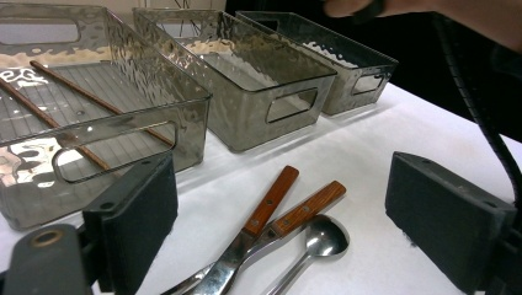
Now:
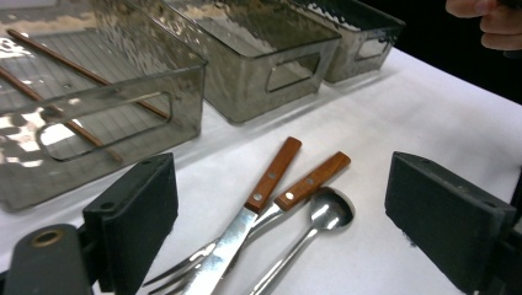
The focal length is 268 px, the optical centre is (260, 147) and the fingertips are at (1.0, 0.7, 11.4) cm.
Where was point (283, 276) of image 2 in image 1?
out of view
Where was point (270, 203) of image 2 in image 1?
[267, 229]
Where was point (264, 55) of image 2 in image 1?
[264, 89]
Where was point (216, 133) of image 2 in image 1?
[217, 160]
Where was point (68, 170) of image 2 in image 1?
[76, 191]
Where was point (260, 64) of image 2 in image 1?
[261, 97]
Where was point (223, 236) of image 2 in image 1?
[220, 260]
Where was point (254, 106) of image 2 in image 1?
[254, 135]
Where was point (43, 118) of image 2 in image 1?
[59, 143]
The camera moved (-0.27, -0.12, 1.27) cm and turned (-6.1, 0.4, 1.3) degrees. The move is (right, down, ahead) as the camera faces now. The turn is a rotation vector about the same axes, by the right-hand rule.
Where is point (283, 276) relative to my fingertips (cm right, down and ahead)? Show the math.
Match in image 1: out of view, so can't triangulate
Depth by eye ≈ 17.6 cm
Right of the camera = (x - centre x) * depth / focal length = (283 - 260) * 17.6 / 268 = 1.5 cm
Down from the camera = (y - centre y) * depth / focal length = (276 - 147) * 17.6 / 268 = 8.5 cm
From the fingertips = (right, down, depth) - fingertips = (1.5, 8.5, 17.6) - (1.0, 0.7, 11.4) = (0.5, 7.8, 6.2) cm
Between the fingers? no
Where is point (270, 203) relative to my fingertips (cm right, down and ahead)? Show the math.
Match in image 1: (267, 229)
Lens distortion: small
With the camera's turn undone = (267, 229) rotated by (6.1, -0.4, -1.3) degrees = (266, 199)
Disparity in x = 266 - 270 = -4 px, too small to triangulate
Depth by eye ≈ 21.2 cm
Right of the camera = (x - centre x) * depth / focal length = (270 - 260) * 21.2 / 268 = 0.8 cm
Down from the camera = (y - centre y) * depth / focal length = (203 - 147) * 21.2 / 268 = 4.4 cm
From the fingertips = (right, down, depth) - fingertips = (0.8, 4.4, 21.2) - (1.0, 0.7, 11.4) = (-0.2, 3.7, 9.8) cm
Between the fingers? no
